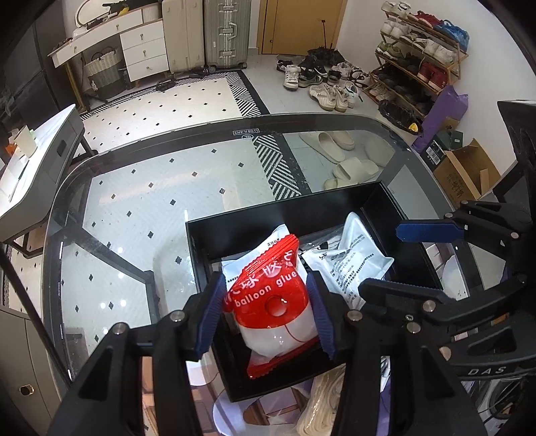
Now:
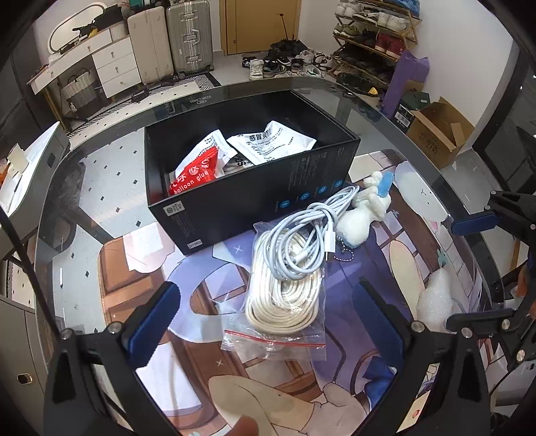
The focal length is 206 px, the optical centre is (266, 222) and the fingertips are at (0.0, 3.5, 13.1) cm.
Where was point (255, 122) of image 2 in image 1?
[328, 212]
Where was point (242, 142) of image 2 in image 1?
[316, 258]
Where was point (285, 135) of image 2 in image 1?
[364, 250]
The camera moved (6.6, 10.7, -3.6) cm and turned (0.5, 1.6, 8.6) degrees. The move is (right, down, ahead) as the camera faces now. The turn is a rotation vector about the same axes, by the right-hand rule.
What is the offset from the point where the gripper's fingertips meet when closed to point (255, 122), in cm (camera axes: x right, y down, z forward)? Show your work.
Match in image 1: (328, 212)
Lens distortion: too large to triangulate
Estimated depth ≈ 22.5 cm
Right of the camera ≈ -1.3 cm
Down from the camera ≈ -11.9 cm
From the fingertips = (right, down, depth) - fingertips = (-1.3, -11.9, 22.5) - (0.0, 3.5, 13.1) = (-1.3, -15.4, 9.4) cm
Between the fingers? no
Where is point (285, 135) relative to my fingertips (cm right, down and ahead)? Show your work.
Match in image 1: (364, 250)
Lens distortion: small
Corrected for the turn = (364, 250) rotated by (-0.5, -1.6, -8.6) degrees = (360, 237)
Disparity in y = 237 - 135 = 102 px
Pixels from centre = 237 - 222 = 15 px
Depth = (focal length · move down - pixels from centre · move ahead) / disparity = (206 · 10.7 - 15 · (-3.6)) / 102 = (2204.2 - (-54)) / 102 = 2258.2 / 102 = 22.1 cm
Right of the camera ≈ 2.1 cm
Down from the camera ≈ -10.0 cm
From the fingertips = (right, down, depth) - fingertips = (2.1, -10.0, 22.1) - (0.0, 3.5, 13.1) = (2.1, -13.5, 9.0) cm
Between the fingers? no
